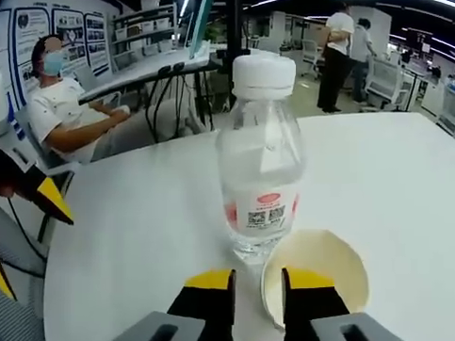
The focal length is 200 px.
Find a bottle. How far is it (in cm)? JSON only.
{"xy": [259, 147], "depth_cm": 10.0}
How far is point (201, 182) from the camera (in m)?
0.273
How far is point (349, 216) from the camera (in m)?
0.230
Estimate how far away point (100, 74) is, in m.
2.451
